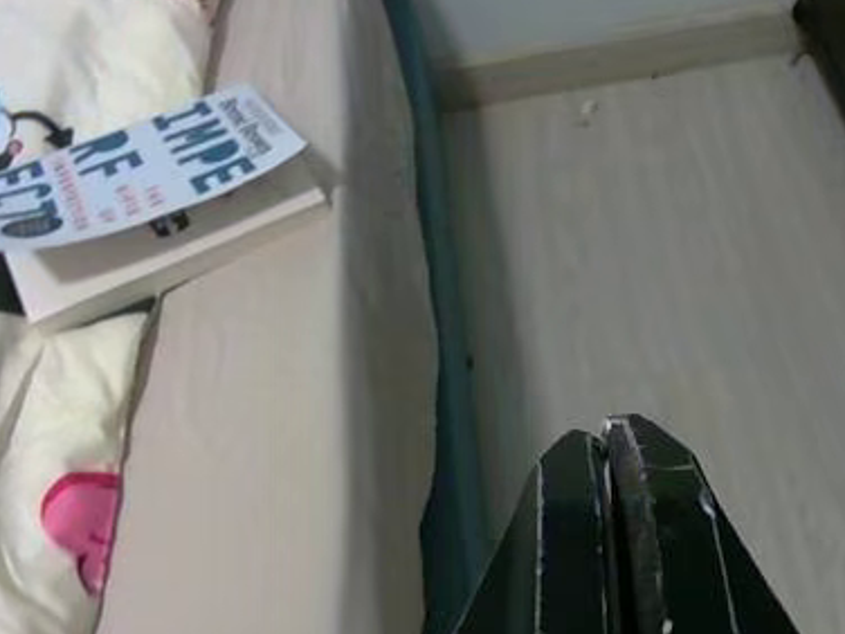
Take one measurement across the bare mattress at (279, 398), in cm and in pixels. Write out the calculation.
Real span ≈ 19.9 cm
Edges: (145, 371), (431, 430)
Apparent span = sqrt((431 - 145)^2 + (430 - 371)^2) = 292 px
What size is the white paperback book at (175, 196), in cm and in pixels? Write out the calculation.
Real span ≈ 20.1 cm
Edges: (7, 261), (305, 148)
Apparent span = sqrt((305 - 7)^2 + (261 - 148)^2) = 319 px
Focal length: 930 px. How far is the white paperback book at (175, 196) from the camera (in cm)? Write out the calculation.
Distance from the camera = focal length * real span / apparent span = 930 * 20.1 / 319 = 58.6 cm
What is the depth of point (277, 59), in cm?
73.5
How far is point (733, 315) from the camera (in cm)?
101.7
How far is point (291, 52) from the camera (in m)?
0.741
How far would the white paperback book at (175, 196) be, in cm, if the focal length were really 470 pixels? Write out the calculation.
Distance from the camera = focal length * real span / apparent span = 470 * 20.1 / 319 = 29.6 cm
